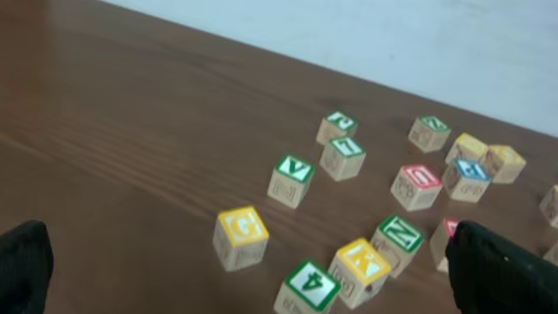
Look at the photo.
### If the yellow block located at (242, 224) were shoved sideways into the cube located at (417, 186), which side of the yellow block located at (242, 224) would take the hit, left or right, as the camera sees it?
right

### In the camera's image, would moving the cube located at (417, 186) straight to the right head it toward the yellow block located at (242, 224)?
no

